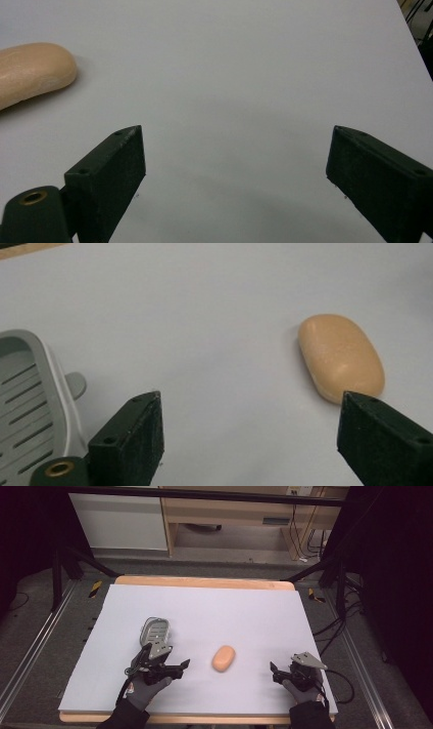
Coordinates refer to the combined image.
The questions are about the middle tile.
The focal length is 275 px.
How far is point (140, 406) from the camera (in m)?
0.086
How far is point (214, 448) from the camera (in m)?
0.182
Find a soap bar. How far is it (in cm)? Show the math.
Position in the image: (341, 357)
Endpoints: (306, 369), (373, 346)
Size in pixels = sqrt((373 - 306)**2 + (369 - 346)**2) = 71 px
Physical size ~ 5.6 cm
Distance = focal length * physical size / size in pixels = 275 * 5.6 / 71 = 21.7 cm
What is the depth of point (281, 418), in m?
0.197
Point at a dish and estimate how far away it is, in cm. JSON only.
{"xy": [4, 425], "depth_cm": 15.0}
